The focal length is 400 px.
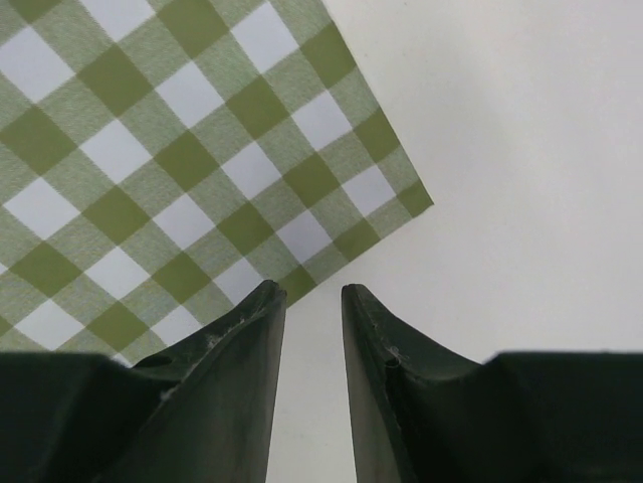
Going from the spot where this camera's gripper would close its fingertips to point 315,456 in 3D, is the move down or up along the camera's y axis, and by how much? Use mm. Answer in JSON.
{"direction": "down", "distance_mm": 154}

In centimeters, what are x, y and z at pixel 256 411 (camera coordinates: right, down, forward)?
(-1.4, 4.0, 9.2)

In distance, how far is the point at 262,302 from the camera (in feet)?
0.374

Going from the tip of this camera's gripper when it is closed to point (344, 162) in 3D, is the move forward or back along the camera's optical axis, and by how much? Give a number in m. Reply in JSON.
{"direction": "forward", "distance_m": 0.077}

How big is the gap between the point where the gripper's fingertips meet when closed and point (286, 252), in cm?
9.2

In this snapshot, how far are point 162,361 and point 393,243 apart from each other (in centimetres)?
20.7

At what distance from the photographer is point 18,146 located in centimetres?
18.7

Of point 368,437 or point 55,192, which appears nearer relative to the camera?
point 368,437

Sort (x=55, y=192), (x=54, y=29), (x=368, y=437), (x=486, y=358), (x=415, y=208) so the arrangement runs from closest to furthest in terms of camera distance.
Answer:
(x=368, y=437)
(x=54, y=29)
(x=55, y=192)
(x=415, y=208)
(x=486, y=358)

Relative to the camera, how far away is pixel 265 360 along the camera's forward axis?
0.337 ft

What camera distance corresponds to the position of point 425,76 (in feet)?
0.749

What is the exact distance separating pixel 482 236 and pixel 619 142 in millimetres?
127

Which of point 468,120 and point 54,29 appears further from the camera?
point 468,120

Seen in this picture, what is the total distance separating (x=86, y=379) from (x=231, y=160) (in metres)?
0.193

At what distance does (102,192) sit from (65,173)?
1.9 centimetres

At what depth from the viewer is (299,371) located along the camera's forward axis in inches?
11.06

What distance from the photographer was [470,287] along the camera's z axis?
0.973 feet

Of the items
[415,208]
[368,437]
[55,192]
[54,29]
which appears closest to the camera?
[368,437]

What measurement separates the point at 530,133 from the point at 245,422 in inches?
10.54

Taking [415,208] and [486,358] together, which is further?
[486,358]

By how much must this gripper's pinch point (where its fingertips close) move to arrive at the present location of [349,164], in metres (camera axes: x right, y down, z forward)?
(0.021, -0.063, 0.078)

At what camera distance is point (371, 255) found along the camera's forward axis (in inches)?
10.29

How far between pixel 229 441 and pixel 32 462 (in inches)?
1.44

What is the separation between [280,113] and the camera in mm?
211

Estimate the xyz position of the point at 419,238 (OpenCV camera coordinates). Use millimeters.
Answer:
(69, -2, 268)

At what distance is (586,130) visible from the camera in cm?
27.6

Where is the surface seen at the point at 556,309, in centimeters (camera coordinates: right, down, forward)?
(20.4, 5.8, 33.4)
